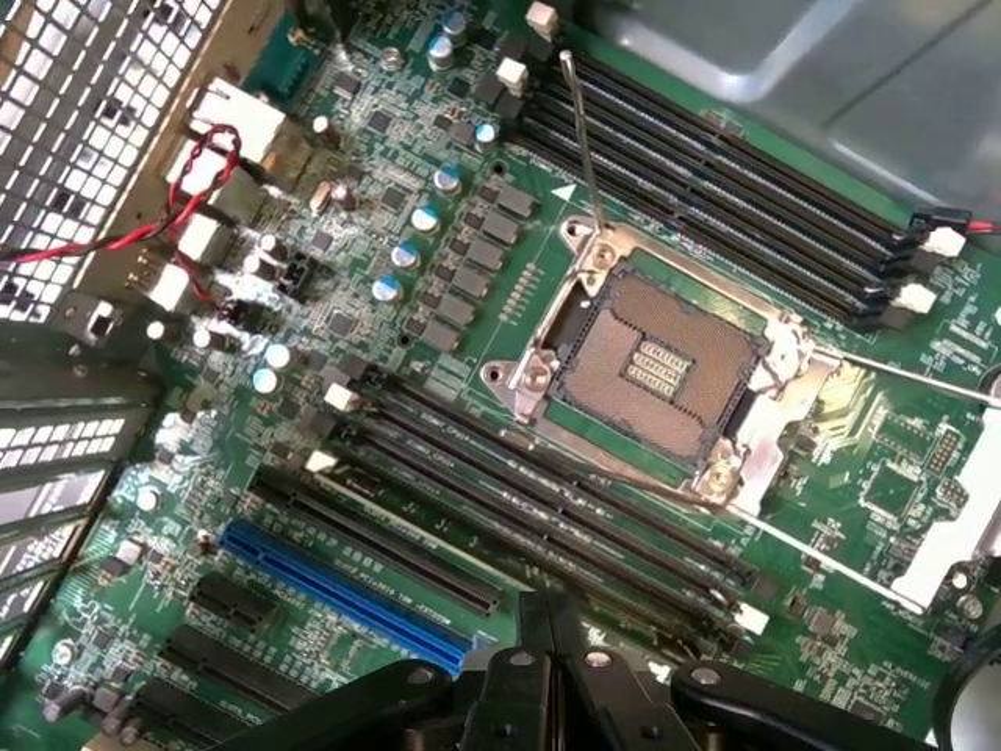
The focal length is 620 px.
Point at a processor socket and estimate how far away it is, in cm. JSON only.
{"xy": [659, 368], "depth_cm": 20.9}
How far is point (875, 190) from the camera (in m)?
0.209
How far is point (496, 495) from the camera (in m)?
0.208
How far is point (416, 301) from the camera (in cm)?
20.9
